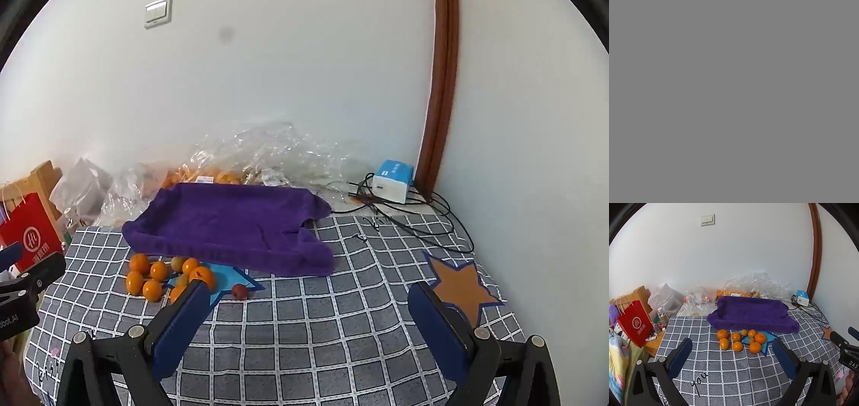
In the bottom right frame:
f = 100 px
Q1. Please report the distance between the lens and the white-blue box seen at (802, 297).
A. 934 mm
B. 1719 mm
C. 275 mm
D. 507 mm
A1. D

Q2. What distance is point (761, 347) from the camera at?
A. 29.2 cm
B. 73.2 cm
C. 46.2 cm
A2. A

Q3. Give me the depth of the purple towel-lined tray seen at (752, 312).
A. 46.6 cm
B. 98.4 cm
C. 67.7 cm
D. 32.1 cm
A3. A

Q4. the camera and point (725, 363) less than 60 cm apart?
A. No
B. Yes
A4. B

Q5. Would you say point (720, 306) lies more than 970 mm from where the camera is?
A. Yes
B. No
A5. B

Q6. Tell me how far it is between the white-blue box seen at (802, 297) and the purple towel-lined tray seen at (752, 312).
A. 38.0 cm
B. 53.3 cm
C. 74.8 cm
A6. A

